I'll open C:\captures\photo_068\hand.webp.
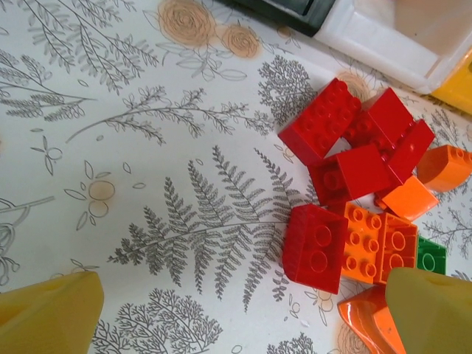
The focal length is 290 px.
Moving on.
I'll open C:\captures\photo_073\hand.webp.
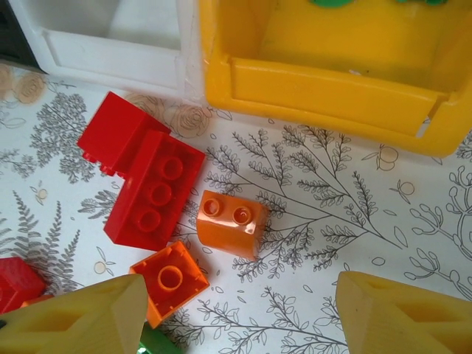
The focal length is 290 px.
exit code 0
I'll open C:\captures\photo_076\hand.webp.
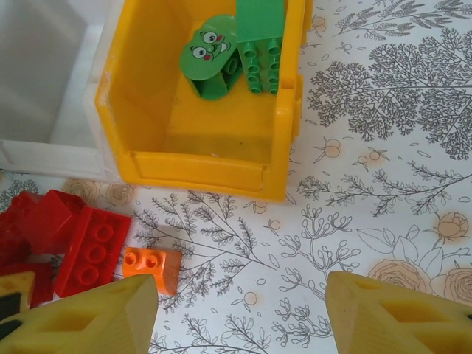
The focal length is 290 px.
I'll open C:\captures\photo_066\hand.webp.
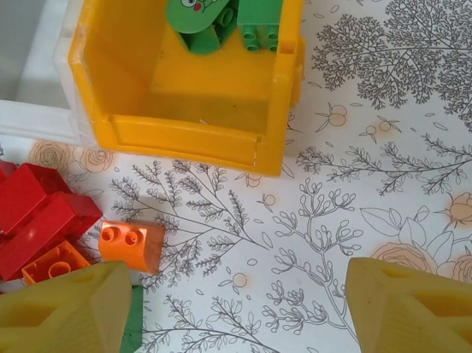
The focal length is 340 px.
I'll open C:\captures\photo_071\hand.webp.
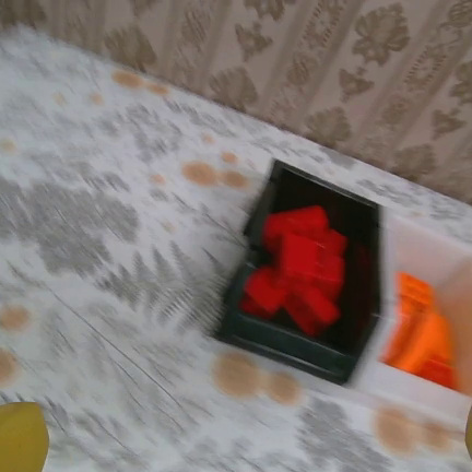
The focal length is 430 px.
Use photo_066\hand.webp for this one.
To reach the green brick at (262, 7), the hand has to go right.
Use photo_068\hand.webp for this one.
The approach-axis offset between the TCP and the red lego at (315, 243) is 7 centimeters.
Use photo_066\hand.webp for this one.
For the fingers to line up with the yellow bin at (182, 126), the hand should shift 3 centimeters left.
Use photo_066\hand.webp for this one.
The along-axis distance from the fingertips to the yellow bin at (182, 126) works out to 11 centimeters.
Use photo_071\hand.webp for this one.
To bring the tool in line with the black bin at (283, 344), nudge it right.
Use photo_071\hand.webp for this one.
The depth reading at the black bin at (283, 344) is 34 centimeters.
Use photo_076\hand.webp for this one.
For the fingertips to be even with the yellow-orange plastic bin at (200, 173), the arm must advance 11 centimeters.
